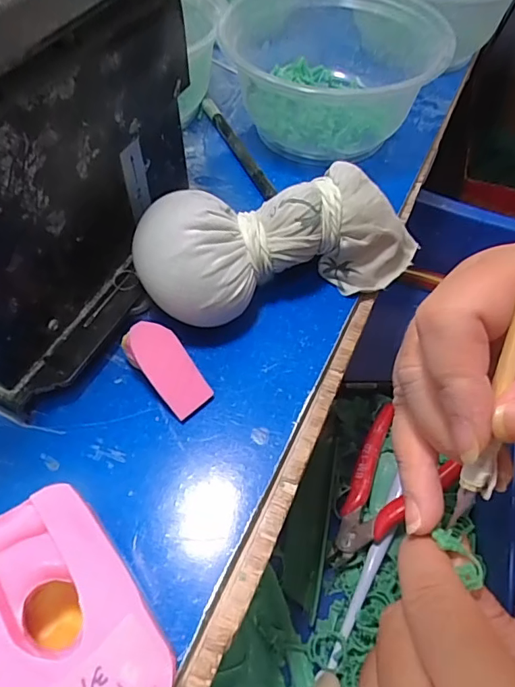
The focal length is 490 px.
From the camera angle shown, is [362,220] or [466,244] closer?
[362,220]

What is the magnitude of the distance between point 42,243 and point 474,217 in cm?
32.5

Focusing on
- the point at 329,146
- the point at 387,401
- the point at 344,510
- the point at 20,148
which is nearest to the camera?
the point at 20,148

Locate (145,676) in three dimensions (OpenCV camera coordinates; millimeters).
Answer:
(-33, 97, 140)

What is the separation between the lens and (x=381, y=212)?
0.240 meters

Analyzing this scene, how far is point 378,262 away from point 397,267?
0.057 ft

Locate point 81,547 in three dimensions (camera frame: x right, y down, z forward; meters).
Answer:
(-0.055, 0.063, 0.150)

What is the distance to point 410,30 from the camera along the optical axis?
31.2 centimetres

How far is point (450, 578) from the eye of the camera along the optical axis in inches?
5.74

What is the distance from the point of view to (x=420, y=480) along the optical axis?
0.164 metres

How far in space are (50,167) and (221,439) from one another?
12.5cm

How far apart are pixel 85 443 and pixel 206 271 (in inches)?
3.58

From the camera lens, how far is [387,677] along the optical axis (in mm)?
144

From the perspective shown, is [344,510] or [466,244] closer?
[344,510]

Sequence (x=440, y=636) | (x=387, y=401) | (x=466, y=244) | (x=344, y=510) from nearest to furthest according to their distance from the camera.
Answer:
(x=440, y=636)
(x=344, y=510)
(x=387, y=401)
(x=466, y=244)

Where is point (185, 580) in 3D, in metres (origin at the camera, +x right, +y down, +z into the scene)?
(-0.027, 0.089, 0.180)

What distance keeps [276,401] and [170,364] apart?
5.1 cm

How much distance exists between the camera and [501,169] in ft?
2.210

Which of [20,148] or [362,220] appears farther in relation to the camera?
[362,220]

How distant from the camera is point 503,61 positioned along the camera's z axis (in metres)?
0.665

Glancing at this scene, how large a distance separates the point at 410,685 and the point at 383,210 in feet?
0.639

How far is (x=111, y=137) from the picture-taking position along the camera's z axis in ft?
0.655

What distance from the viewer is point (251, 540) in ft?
0.632
